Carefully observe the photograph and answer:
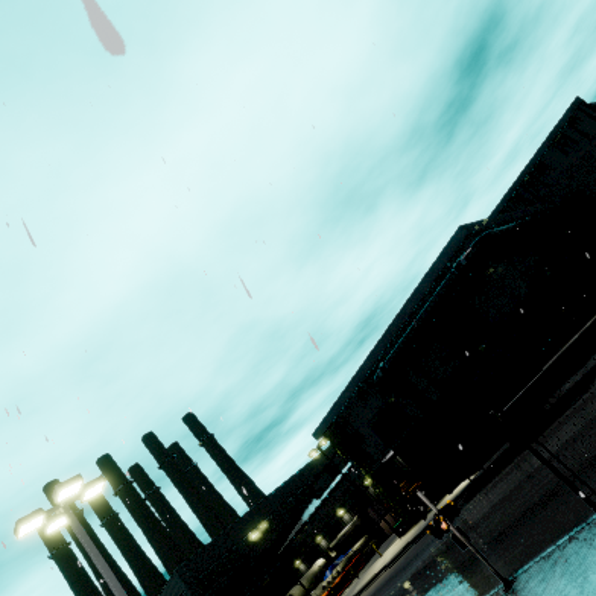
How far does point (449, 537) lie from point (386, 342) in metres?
14.1

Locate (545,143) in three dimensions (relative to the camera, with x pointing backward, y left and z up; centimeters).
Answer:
(-5123, -2789, 1730)

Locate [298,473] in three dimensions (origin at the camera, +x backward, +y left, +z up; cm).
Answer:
(-7917, -76, -2793)

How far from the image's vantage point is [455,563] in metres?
18.6

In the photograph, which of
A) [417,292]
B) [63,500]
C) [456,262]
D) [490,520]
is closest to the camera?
[63,500]

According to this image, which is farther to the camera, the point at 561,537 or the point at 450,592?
the point at 450,592

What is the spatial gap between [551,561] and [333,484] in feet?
162

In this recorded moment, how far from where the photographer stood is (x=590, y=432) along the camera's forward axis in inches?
625

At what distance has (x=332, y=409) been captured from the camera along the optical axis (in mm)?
39525

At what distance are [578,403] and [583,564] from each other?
14.5 meters

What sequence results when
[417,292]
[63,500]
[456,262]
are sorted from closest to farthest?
[63,500] < [456,262] < [417,292]

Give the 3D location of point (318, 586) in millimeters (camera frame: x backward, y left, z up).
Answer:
(-53566, -2651, -30942)

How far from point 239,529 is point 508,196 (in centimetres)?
5604

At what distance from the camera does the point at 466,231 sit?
29.3 metres

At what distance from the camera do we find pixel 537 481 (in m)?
17.1

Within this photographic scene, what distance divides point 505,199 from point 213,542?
5706cm

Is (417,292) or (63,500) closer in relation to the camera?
(63,500)

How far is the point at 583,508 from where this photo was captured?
11478 millimetres

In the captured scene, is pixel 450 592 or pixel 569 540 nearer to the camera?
pixel 569 540

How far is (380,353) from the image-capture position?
35.3 meters

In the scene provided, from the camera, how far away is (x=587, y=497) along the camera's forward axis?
580 centimetres

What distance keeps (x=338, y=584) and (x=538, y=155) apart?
162 feet

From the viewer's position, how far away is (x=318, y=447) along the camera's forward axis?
4257 cm
